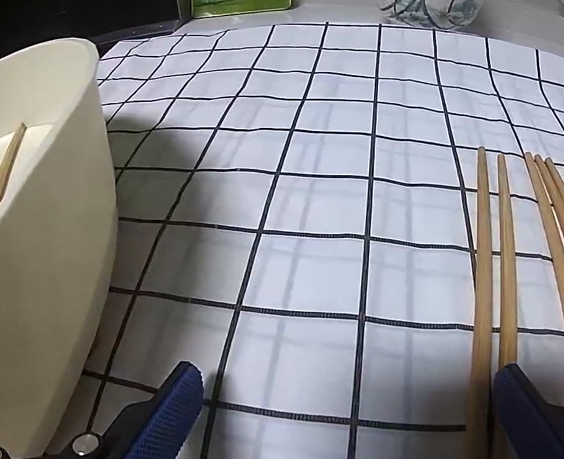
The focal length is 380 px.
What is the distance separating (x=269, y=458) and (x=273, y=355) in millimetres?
36

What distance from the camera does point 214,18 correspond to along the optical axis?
0.412 metres

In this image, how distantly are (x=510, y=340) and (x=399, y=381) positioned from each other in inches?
1.84

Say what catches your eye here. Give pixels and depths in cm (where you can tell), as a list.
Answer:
- cream holder [14,280]
- white checked cloth [318,218]: 17.0 cm

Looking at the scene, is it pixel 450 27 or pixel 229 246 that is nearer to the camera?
pixel 229 246

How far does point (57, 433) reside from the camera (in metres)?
0.112

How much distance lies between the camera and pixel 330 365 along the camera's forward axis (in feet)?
0.405

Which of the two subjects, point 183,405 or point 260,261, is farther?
point 260,261

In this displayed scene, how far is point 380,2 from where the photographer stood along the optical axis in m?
0.311

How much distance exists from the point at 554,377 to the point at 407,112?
17.7 cm

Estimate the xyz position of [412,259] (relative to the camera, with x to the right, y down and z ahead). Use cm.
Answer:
(5.4, 1.2, 15.0)

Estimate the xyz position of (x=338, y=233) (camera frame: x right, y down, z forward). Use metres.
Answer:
(0.024, 0.002, 0.163)

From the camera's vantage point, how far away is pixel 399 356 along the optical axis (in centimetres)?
12.3

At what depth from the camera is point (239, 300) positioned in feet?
0.477

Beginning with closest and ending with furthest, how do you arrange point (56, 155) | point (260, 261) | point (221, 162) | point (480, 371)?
point (56, 155), point (480, 371), point (260, 261), point (221, 162)

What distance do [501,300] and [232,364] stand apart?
0.350 ft

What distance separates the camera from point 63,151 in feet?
0.315

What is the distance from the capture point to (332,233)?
163 mm
